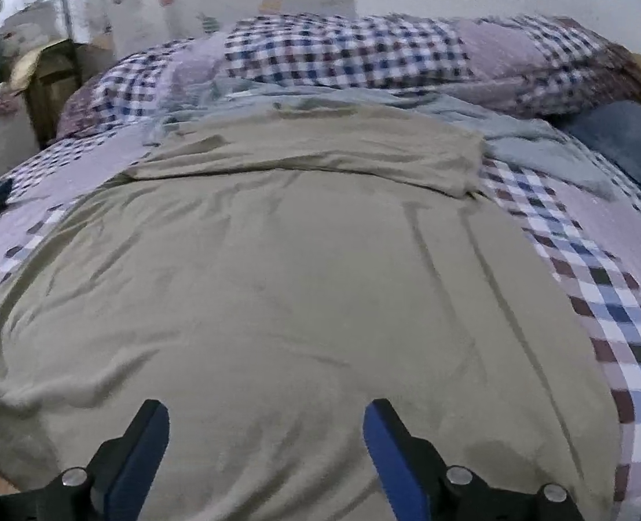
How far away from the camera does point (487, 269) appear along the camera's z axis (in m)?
0.245

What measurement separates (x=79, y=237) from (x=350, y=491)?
0.345 meters

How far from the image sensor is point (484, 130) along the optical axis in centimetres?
58.7

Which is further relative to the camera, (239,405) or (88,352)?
(88,352)

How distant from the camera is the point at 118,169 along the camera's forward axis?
1.826 ft

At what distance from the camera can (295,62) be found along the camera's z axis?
0.840 meters

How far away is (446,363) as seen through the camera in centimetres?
18.6

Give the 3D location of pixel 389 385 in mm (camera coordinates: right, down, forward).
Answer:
(38, 64, 177)

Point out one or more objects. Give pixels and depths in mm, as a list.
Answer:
- khaki garment [274, 315]: 216 mm

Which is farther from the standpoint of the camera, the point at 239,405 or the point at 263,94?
the point at 263,94

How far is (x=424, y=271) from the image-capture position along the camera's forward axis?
0.239 m

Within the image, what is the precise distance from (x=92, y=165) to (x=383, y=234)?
0.636 metres

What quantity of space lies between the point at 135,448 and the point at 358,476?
4.79 inches

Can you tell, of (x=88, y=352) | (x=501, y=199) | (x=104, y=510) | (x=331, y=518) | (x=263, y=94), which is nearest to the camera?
(x=104, y=510)

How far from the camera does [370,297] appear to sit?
0.224 metres

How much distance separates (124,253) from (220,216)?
93 millimetres

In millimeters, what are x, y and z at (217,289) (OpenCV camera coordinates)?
(-71, 19, 238)

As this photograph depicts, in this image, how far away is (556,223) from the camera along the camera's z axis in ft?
1.224
